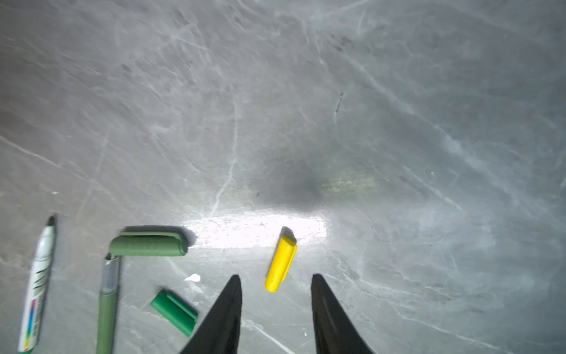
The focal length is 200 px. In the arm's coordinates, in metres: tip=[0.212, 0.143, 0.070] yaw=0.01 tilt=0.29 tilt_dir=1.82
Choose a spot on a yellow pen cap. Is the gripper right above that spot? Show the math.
Yellow pen cap: pixel (281, 263)
Going straight down, the gripper lands at: (283, 228)
Gap right in the picture ≈ -0.001 m
Gap up in the picture ≈ -0.023 m
Picture right, in the arm's axes = (cos(yaw), sin(yaw)) = (cos(0.01), sin(0.01)) = (1.000, 0.010)
Picture up, in the arm's axes = (-sin(yaw), cos(yaw)) = (-0.010, 1.000)
Move = gap right × picture right + gap up × picture up = -0.001 × (1.000, 0.010) + (-0.023) × (-0.010, 1.000) = (-0.001, -0.023) m
Target = tip + move = (0.212, 0.143) + (-0.001, -0.023) = (0.211, 0.120) m
Distance to move = √((-0.001)² + (-0.023)²) = 0.023 m
Lined up (within 0.02 m)? 0.023 ≥ 0.02, so no
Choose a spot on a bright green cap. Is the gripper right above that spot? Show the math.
Bright green cap: pixel (174, 313)
Going straight down, the gripper lands at: (283, 228)
Gap right in the picture ≈ -0.089 m
Gap up in the picture ≈ -0.070 m
Picture right, in the arm's axes = (cos(yaw), sin(yaw)) = (cos(0.01), sin(0.01)) = (1.000, 0.010)
Picture up, in the arm's axes = (-sin(yaw), cos(yaw)) = (-0.010, 1.000)
Move = gap right × picture right + gap up × picture up = -0.089 × (1.000, 0.010) + (-0.070) × (-0.010, 1.000) = (-0.088, -0.071) m
Target = tip + move = (0.212, 0.143) + (-0.088, -0.071) = (0.124, 0.072) m
Distance to move = √((-0.088)² + (-0.071)²) = 0.113 m
Lined up (within 0.02 m)? 0.113 ≥ 0.02, so no
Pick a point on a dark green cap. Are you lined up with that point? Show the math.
Dark green cap: pixel (149, 243)
Going straight down, the gripper lands at: (283, 228)
Gap right in the picture ≈ -0.103 m
Gap up in the picture ≈ -0.011 m
Picture right, in the arm's axes = (cos(yaw), sin(yaw)) = (cos(0.01), sin(0.01)) = (1.000, 0.010)
Picture up, in the arm's axes = (-sin(yaw), cos(yaw)) = (-0.010, 1.000)
Move = gap right × picture right + gap up × picture up = -0.103 × (1.000, 0.010) + (-0.011) × (-0.010, 1.000) = (-0.103, -0.012) m
Target = tip + move = (0.212, 0.143) + (-0.103, -0.012) = (0.109, 0.131) m
Distance to move = √((-0.103)² + (-0.012)²) = 0.104 m
Lined up (within 0.02 m)? 0.104 ≥ 0.02, so no
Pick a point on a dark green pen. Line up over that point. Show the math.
Dark green pen: pixel (106, 306)
Going straight down, the gripper lands at: (283, 228)
Gap right in the picture ≈ -0.147 m
Gap up in the picture ≈ -0.067 m
Picture right, in the arm's axes = (cos(yaw), sin(yaw)) = (cos(0.01), sin(0.01)) = (1.000, 0.010)
Picture up, in the arm's axes = (-sin(yaw), cos(yaw)) = (-0.010, 1.000)
Move = gap right × picture right + gap up × picture up = -0.147 × (1.000, 0.010) + (-0.067) × (-0.010, 1.000) = (-0.146, -0.068) m
Target = tip + move = (0.212, 0.143) + (-0.146, -0.068) = (0.066, 0.075) m
Distance to move = √((-0.146)² + (-0.068)²) = 0.161 m
Already lined up (within 0.02 m)? 0.161 ≥ 0.02, so no
